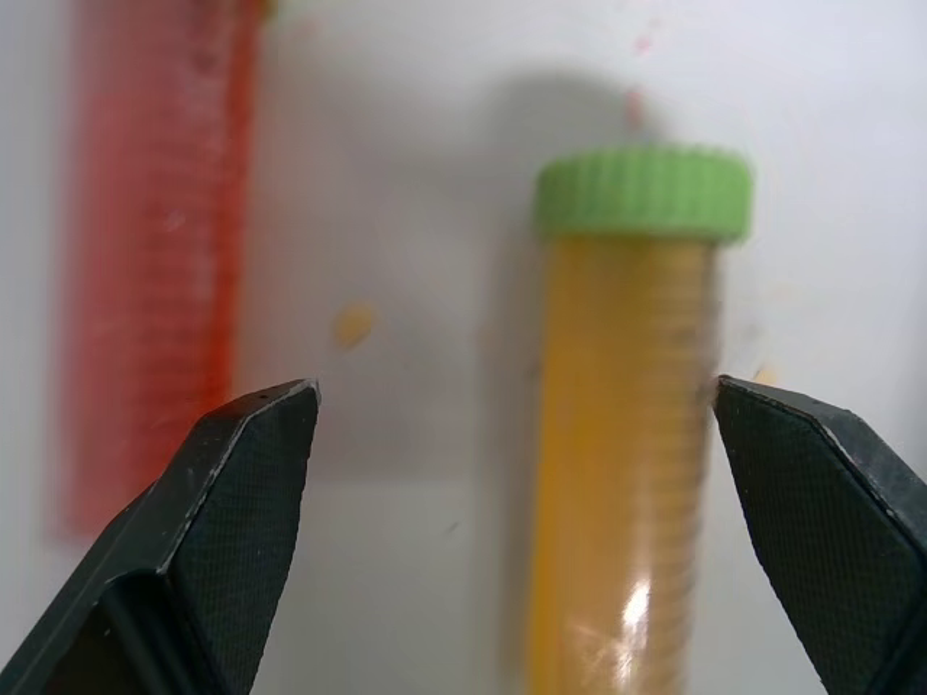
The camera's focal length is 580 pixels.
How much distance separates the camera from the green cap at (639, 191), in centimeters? Estimated at 8.7 centimeters.
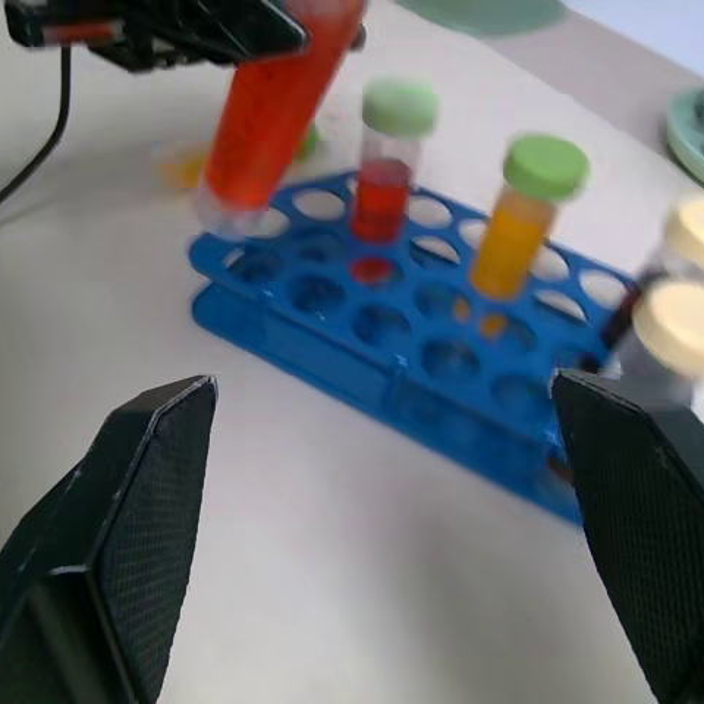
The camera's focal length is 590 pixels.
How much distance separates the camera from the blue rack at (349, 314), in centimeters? Estimated at 26.7 centimeters.
